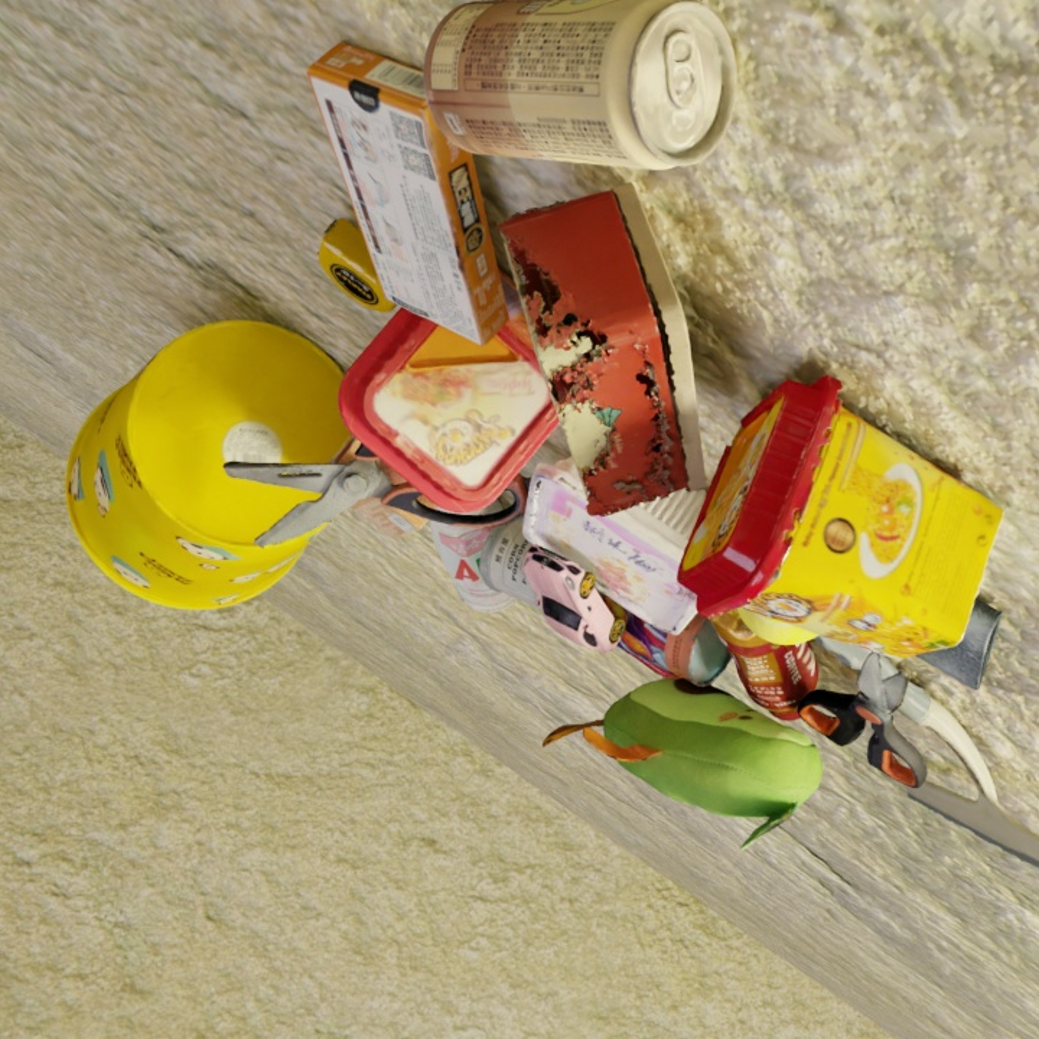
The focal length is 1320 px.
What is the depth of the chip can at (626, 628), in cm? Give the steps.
Opposite edges: (485, 544), (721, 674)
True span parallel to the image plane ≈ 21.4 cm
Span in pixels = √((721 - 485)² + (674 - 544)²) = 269 px
Distance = focal length · true span / span in pixels = 1320 · 21.4 / 269 = 105.0 cm
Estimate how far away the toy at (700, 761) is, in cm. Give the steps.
Opposite edges: (545, 740), (821, 777)
True span parallel to the image plane ≈ 21.0 cm
Span in pixels = √((821 - 545)² + (777 - 740)²) = 278 px
Distance = focal length · true span / span in pixels = 1320 · 21.0 / 278 = 99.7 cm
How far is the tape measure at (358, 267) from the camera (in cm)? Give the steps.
Opposite edges: (337, 218), (379, 312)
True span parallel to the image plane ≈ 6.3 cm
Span in pixels = √((379 - 337)² + (312 - 218)²) = 103 px
Distance = focal length · true span / span in pixels = 1320 · 6.3 / 103 = 80.7 cm
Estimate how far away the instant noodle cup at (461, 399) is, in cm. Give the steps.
Opposite edges: (381, 329), (527, 462)
True span parallel to the image plane ≈ 12.1 cm
Span in pixels = √((527 - 381)² + (462 - 329)²) = 197 px
Distance = focal length · true span / span in pixels = 1320 · 12.1 / 197 = 81.1 cm
